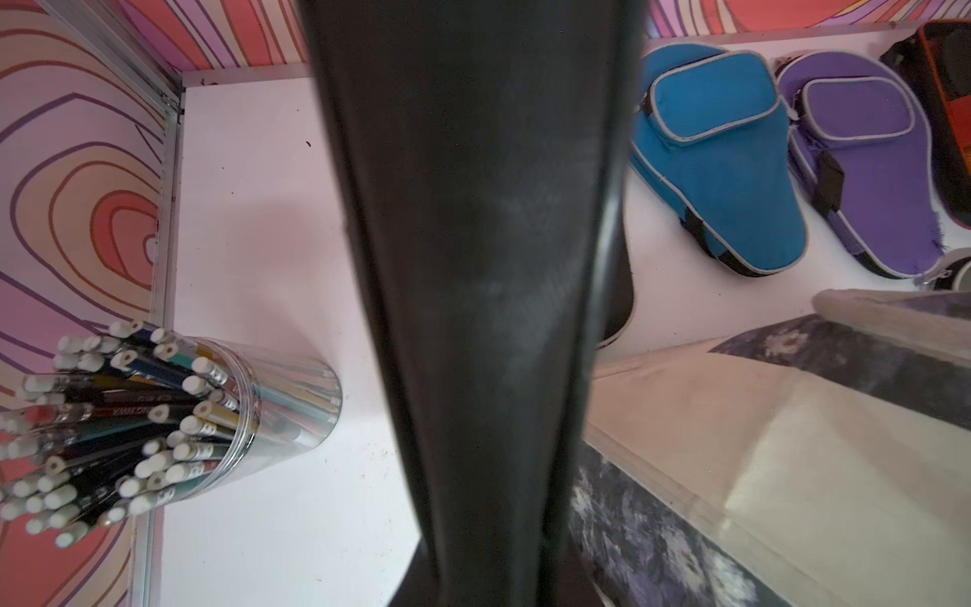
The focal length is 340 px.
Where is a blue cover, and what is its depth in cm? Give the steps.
Pixel: (709, 155)
Opposite edges: (694, 43), (730, 268)
Apparent size = √((730 - 694)² + (268 - 43)²) = 228 px
Actual size ≈ 26.9 cm
Distance from the camera = focal length · actual size / apparent size = 340 · 26.9 / 228 = 40.1 cm
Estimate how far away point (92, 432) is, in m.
0.158
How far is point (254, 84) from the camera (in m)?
0.402
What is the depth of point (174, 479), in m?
0.148
